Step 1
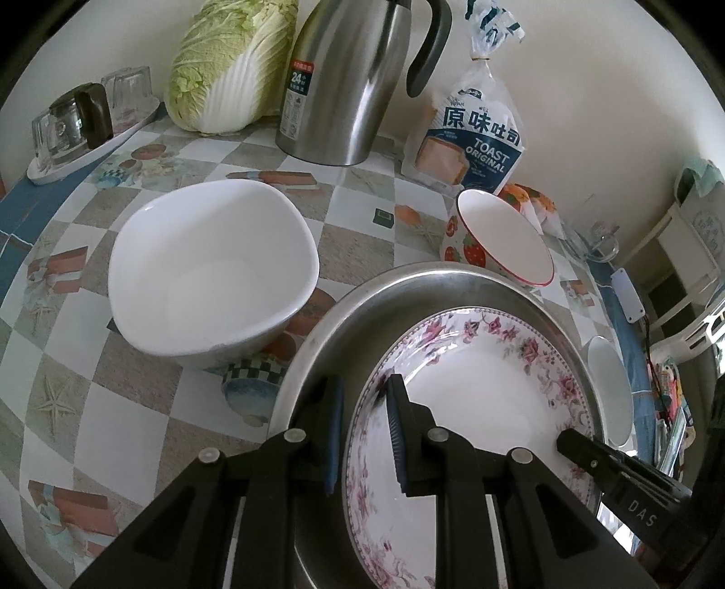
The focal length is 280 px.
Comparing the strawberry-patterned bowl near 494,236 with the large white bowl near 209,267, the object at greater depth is the strawberry-patterned bowl.
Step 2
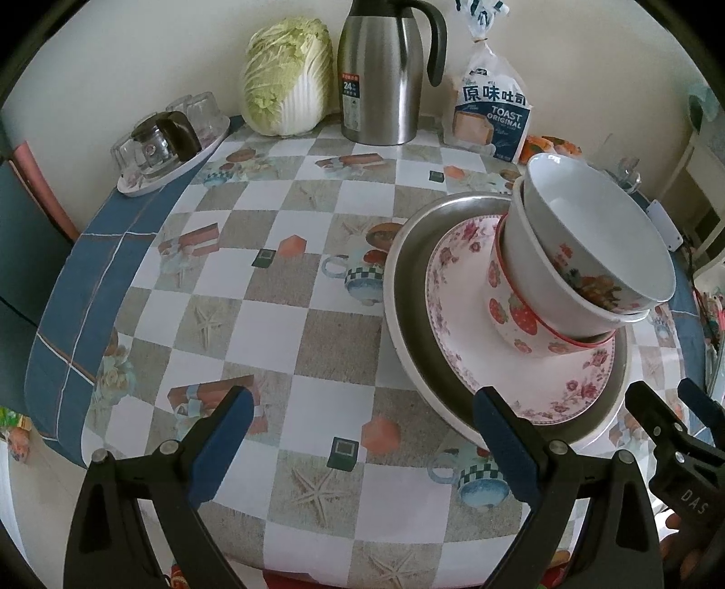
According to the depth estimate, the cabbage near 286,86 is 0.29 metres from the camera.
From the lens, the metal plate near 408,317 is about 0.18 metres away.
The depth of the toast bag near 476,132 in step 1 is 0.25 metres.
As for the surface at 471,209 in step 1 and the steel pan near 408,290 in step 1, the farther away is the surface at 471,209 in step 1.
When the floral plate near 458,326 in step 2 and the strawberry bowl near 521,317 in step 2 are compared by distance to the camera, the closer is the strawberry bowl.
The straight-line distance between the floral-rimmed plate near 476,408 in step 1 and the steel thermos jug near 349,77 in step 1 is 0.31 metres.
